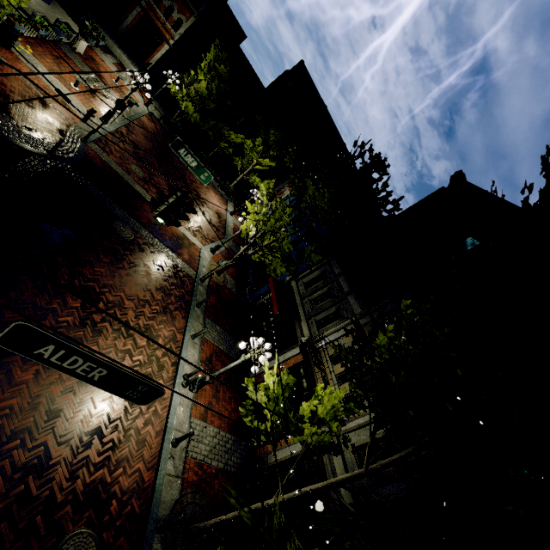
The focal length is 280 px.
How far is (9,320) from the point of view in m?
6.87

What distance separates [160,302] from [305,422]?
8.23 m

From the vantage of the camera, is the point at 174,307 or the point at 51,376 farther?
the point at 174,307

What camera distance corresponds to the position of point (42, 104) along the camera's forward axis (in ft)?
39.5

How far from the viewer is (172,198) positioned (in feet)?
22.0

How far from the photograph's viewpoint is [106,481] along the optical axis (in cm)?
675

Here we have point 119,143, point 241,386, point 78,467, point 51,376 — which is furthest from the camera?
point 119,143

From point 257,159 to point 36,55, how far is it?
51.6 feet

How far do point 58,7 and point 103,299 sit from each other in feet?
75.2

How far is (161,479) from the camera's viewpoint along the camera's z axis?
775 cm

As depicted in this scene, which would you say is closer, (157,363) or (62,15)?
(157,363)

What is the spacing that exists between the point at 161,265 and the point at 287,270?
6687mm

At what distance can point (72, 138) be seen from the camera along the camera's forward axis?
41.1 ft

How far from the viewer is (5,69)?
37.0 ft

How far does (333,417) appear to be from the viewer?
788 centimetres

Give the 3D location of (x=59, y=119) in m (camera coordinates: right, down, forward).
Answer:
(-9.75, -7.02, 12.45)

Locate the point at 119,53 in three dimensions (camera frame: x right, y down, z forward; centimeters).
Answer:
(-1305, -1851, 2300)

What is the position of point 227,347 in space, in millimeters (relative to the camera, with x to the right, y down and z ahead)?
(-2412, 3672, 13906)

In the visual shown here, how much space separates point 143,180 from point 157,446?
13867mm

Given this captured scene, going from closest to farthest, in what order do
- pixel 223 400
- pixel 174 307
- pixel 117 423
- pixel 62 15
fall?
1. pixel 117 423
2. pixel 223 400
3. pixel 174 307
4. pixel 62 15

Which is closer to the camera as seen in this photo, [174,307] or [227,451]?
[227,451]

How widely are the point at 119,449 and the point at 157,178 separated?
1544 cm

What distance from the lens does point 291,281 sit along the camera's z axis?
56.8ft
